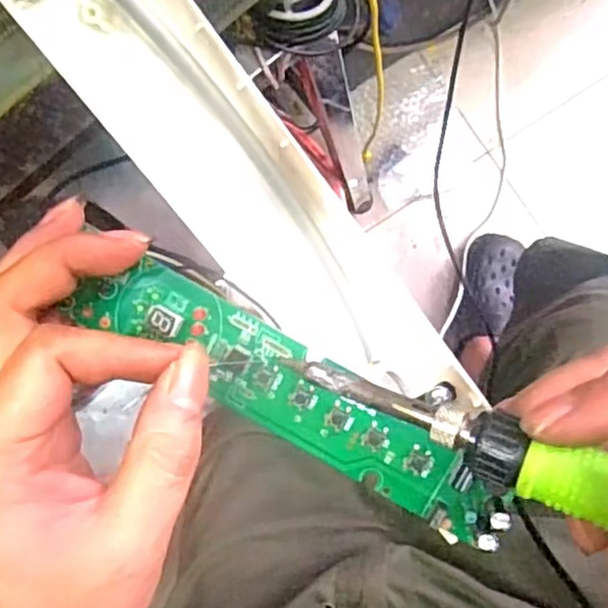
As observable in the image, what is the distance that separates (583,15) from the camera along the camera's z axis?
1.080 meters

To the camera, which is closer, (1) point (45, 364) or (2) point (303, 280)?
(1) point (45, 364)

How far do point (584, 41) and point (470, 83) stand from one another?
0.187 m

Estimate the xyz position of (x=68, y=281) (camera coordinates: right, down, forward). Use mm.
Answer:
(-79, -7, 225)

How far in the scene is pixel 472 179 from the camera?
1074 mm

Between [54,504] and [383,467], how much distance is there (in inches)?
4.39

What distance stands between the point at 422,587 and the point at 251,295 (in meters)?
0.326

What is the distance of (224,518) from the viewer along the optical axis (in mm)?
569

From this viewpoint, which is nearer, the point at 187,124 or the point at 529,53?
the point at 187,124

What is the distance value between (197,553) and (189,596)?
0.110 ft

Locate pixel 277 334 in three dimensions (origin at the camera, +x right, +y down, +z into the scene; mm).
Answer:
(-10, 11, 244)

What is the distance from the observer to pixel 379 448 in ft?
0.794

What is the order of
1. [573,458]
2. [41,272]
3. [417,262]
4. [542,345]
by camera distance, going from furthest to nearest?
[417,262] > [542,345] > [41,272] > [573,458]

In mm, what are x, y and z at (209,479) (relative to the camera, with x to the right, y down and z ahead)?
(-86, 160, 614)

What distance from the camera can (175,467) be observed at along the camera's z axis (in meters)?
0.205

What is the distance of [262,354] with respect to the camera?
0.245m

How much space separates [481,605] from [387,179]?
2.282ft

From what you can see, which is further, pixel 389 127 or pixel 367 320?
pixel 389 127

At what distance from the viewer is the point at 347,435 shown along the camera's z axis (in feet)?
0.800

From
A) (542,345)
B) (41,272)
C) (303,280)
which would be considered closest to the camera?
(41,272)

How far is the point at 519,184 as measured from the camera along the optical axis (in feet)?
3.528

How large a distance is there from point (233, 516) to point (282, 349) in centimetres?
36.5

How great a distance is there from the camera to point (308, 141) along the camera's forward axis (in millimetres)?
787
